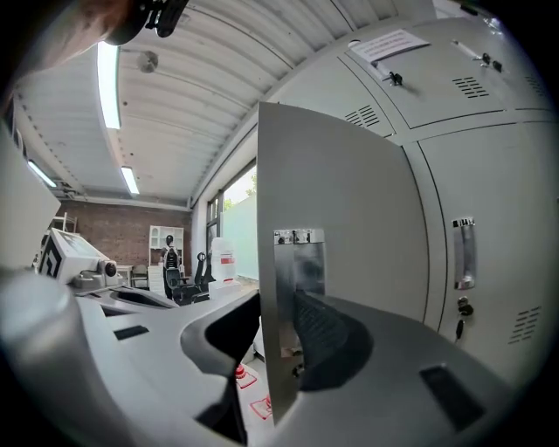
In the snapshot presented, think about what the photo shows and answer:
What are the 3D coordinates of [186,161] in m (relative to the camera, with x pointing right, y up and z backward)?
(-1.775, 1.210, -2.084)

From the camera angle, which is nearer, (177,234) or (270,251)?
(270,251)

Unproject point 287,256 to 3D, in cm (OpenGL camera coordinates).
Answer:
(0.7, -2.5, -10.2)

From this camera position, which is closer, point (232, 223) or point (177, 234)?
point (232, 223)

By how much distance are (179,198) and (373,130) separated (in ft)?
15.377

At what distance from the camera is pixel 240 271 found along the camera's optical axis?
2100 millimetres

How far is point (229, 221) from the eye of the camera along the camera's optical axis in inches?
96.65

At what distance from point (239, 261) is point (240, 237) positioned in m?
0.402

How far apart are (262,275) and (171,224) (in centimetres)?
453.9

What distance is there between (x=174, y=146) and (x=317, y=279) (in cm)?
267.7

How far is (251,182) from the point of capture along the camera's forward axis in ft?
6.479

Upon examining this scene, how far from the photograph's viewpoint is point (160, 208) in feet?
10.180

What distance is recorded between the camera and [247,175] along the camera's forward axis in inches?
81.83

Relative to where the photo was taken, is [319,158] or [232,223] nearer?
[319,158]

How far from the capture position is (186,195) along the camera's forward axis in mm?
3403

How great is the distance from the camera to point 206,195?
2.985 meters

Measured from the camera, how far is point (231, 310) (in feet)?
0.213
